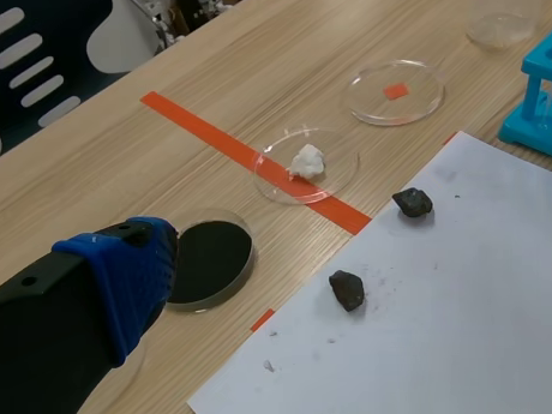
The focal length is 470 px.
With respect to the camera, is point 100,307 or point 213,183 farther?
point 213,183

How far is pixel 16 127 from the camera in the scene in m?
1.099

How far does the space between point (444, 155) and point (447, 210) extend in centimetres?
5.8

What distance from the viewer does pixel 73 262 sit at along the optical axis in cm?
8.5

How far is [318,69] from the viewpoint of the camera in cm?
50.3

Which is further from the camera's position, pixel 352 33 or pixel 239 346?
pixel 352 33

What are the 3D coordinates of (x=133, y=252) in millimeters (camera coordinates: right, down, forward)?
(-28, 9, 96)

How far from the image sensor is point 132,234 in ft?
0.325

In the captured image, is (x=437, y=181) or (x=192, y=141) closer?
(x=437, y=181)

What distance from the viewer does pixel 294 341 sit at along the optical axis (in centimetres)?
30.2

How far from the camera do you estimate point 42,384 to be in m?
0.077

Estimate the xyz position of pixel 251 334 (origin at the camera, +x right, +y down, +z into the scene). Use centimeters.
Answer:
(-1.6, 8.5, 31.4)

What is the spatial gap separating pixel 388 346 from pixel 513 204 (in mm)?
143

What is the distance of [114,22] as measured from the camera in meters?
1.782

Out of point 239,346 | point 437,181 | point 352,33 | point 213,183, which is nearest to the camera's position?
point 239,346

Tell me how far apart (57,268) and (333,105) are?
400 mm

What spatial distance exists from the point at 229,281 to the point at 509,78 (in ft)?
1.015

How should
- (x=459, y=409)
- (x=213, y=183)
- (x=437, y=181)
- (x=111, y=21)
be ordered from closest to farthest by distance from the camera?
(x=459, y=409)
(x=437, y=181)
(x=213, y=183)
(x=111, y=21)

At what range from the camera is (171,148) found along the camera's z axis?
1.553 feet

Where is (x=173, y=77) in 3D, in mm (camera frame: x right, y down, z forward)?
(-116, -148, 561)

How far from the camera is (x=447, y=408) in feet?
0.822

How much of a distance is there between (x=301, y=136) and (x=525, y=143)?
0.189 metres

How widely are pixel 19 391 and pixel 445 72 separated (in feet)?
1.488
